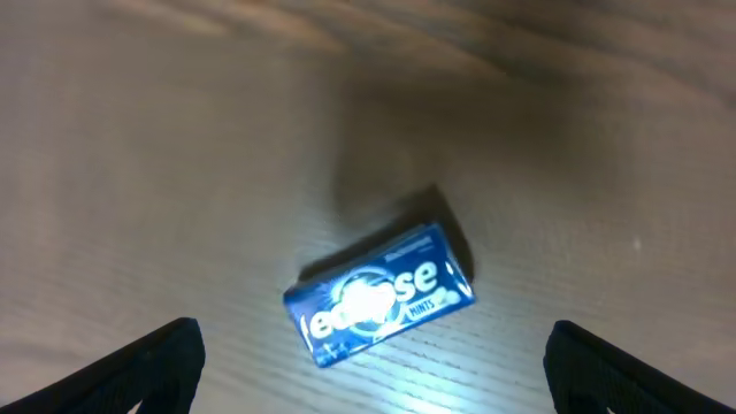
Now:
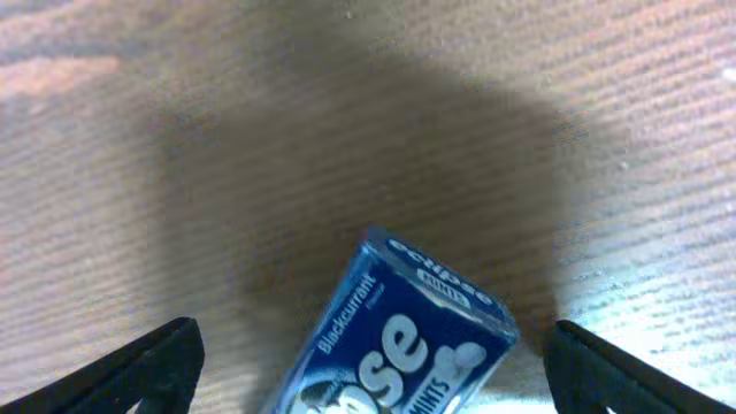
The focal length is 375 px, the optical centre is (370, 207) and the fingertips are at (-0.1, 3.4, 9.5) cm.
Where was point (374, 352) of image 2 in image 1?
[409, 273]
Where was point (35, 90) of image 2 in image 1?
[291, 33]
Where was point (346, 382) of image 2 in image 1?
[388, 279]
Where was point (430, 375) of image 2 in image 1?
[429, 297]
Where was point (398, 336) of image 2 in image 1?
[425, 271]
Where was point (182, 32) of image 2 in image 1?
[390, 57]
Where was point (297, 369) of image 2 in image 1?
[366, 260]
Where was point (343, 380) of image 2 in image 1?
[387, 277]
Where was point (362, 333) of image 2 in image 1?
[409, 261]
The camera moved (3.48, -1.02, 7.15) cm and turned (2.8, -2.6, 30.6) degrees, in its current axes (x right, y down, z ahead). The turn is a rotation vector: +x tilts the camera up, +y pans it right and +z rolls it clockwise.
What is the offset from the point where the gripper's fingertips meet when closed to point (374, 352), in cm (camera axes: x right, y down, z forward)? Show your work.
In image 1: (409, 273)
Lens distortion: small
Without the rotation = (409, 273) rotated by (-2.8, 2.6, -30.6) degrees = (459, 258)
Shift in y = 258 - 352 = -94 px
Pixels from centre = 258 - 207 = 51 px
Depth = (focal length · move down - pixels from centre · move ahead) / shift = (375 · (-1.02) - 51 · 7.15) / (-94) = (-382.5 - 364.65) / (-94) = -747.15 / (-94) = 7.9 cm
Right of the camera = (x - centre x) · depth / focal length = (374 - 370) · 7.9 / 375 = 0.1 cm
Down from the camera = (y - centre y) · depth / focal length = (352 - 207) · 7.9 / 375 = 3.1 cm
Offset = (right, down, depth) - fingertips = (0.1, 3.1, 7.9) - (-0.1, 3.4, 9.5) = (0.2, -0.3, -1.6) cm
Is that point where the fingertips would close? yes
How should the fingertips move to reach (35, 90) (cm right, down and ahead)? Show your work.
In image 1: (291, 33)
Lens distortion: small
Without the rotation = (291, 33) rotated by (-2.8, 2.6, -30.6) degrees = (239, 114)
Shift in x = 239 - 35 = 204 px
Pixels from centre = 239 - 370 = -131 px
Depth = (focal length · move right - pixels from centre · move ahead) / shift = (375 · 3.48 - (-131) · 7.15) / 204 = (1305 - (-936.65)) / 204 = 2241.65 / 204 = 11.0 cm
Right of the camera ≈ -10.0 cm
Down from the camera ≈ -3.5 cm
Offset = (right, down, depth) - fingertips = (-10.0, -3.5, 11.0) - (-0.1, 3.4, 9.5) = (-9.9, -6.9, 1.5) cm
Is that point where the fingertips would close? no
